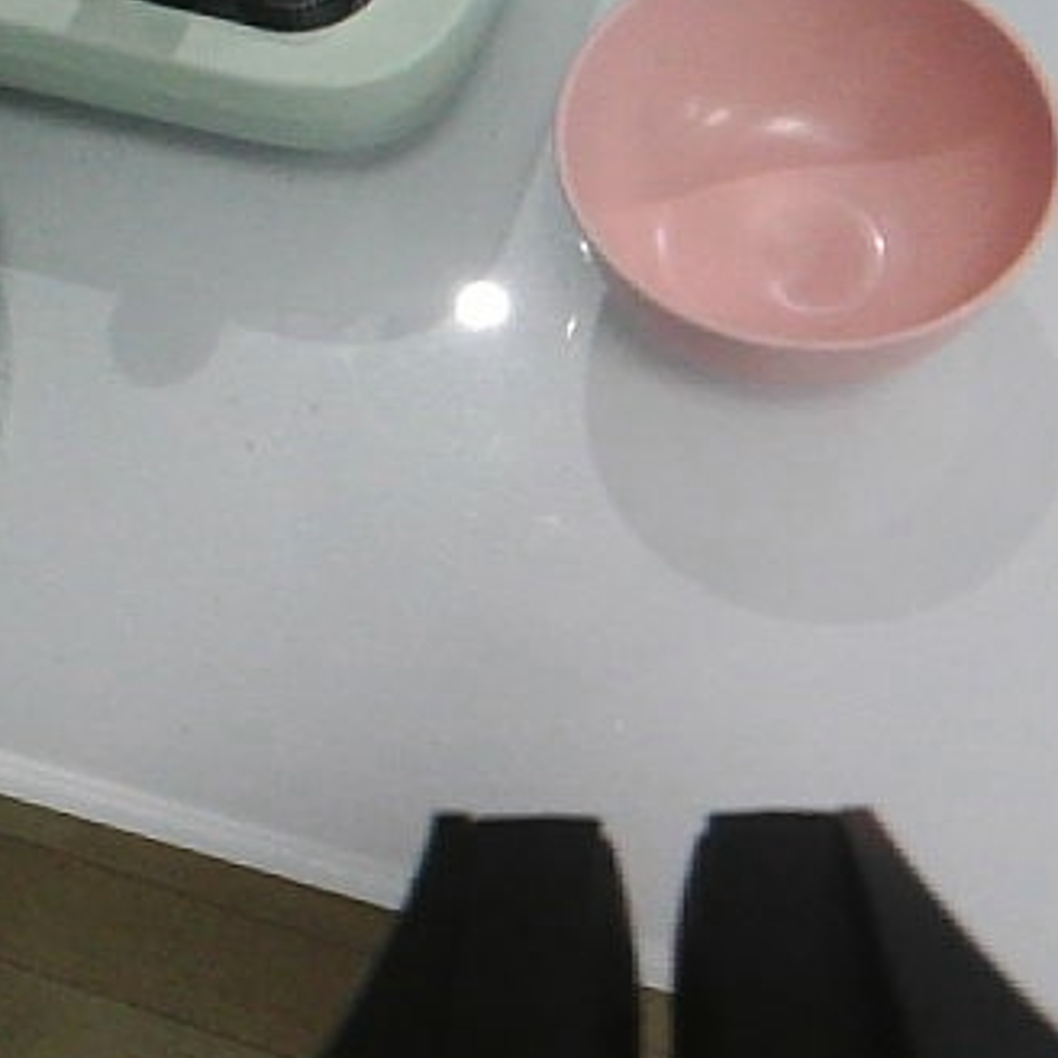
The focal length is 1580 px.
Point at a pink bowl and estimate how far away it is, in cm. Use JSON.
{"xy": [808, 143], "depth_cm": 47.1}
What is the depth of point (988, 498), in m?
0.438
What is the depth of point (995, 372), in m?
0.455
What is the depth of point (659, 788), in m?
0.401
